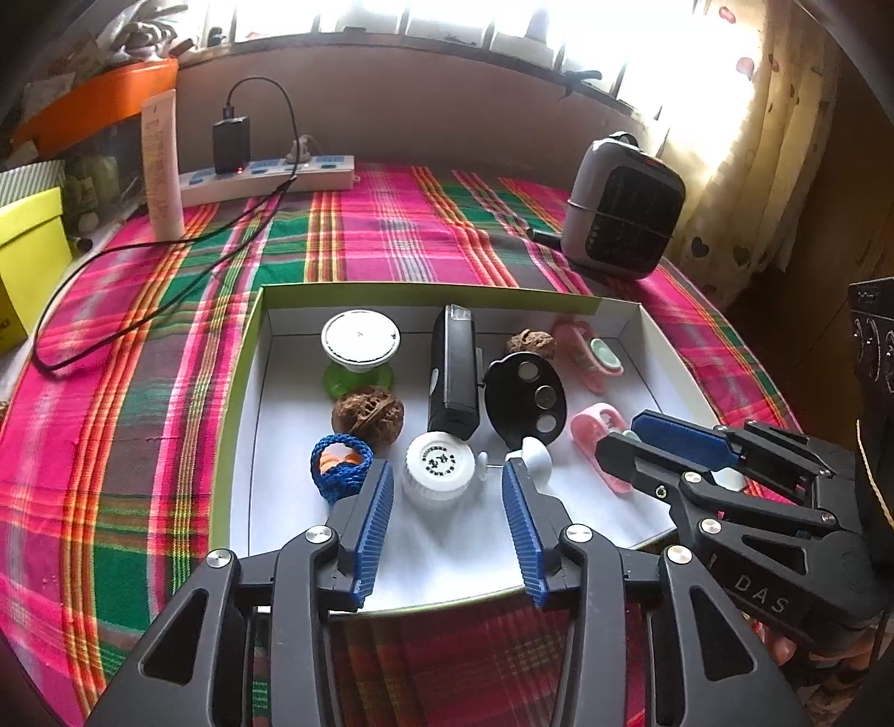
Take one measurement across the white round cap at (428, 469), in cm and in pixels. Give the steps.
True span ≈ 2.6 cm
Opposite edges: (404, 466), (473, 477)
Apparent span = √((473 − 404)² + (477 − 466)²) = 70 px
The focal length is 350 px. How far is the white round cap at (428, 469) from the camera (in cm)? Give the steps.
Distance from the camera = focal length × true span ÷ apparent span = 350 × 2.6 ÷ 70 = 13.0 cm
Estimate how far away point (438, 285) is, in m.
0.175
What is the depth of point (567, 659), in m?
0.045
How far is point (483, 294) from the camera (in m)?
0.184
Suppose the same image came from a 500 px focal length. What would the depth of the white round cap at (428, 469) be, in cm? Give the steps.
Distance from the camera = focal length × true span ÷ apparent span = 500 × 2.6 ÷ 70 = 18.6 cm
